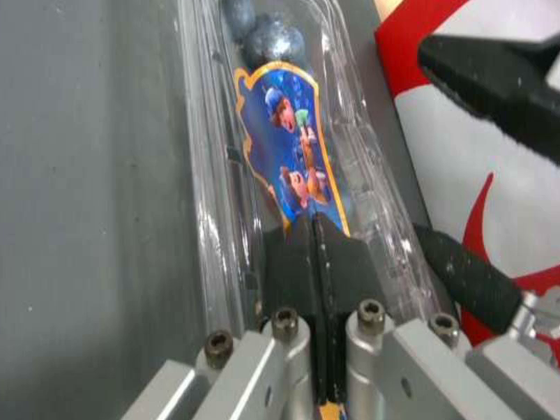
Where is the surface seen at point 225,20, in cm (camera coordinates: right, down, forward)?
(-2.9, -7.4, 17.7)

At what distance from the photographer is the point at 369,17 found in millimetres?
342

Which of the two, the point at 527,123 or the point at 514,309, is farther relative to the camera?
the point at 514,309

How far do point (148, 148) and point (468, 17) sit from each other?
10.04 inches

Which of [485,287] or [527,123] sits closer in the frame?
[527,123]

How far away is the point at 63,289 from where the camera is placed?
0.086 metres

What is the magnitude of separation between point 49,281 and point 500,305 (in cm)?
18.2

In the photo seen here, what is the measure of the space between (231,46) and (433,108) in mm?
178

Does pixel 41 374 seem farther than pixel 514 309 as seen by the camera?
No

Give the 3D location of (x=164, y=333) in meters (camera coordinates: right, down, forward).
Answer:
(-0.034, 0.027, 0.100)

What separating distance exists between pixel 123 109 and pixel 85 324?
5.6 centimetres

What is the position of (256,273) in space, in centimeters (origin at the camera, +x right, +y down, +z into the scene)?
(-1.0, 1.9, 13.7)

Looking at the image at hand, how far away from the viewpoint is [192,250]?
0.118m

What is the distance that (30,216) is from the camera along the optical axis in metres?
0.087

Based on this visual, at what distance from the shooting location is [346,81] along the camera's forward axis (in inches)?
10.07

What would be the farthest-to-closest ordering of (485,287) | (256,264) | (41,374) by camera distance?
(485,287) > (256,264) > (41,374)

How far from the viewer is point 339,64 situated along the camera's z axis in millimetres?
260

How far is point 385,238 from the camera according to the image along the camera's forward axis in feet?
0.701

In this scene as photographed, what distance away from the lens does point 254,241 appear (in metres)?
0.141

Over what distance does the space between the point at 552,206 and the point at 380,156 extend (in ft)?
0.342

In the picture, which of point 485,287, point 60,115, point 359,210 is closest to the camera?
point 60,115

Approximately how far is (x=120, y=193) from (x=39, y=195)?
21mm

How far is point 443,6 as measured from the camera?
0.917 ft
